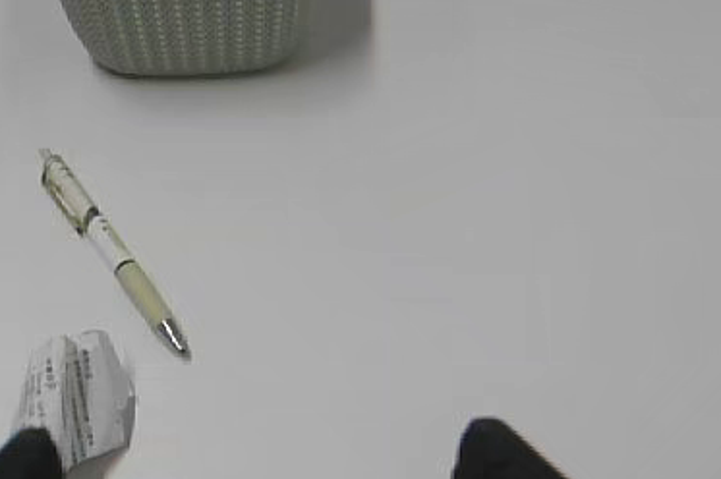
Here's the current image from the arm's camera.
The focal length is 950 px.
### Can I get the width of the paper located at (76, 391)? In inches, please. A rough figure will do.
It's about 2 in across.

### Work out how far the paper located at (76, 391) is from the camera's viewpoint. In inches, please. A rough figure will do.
14 in from the camera.

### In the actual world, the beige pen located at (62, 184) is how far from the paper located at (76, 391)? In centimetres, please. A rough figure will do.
Around 14 cm.

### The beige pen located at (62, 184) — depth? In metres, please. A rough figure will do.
About 0.46 m.

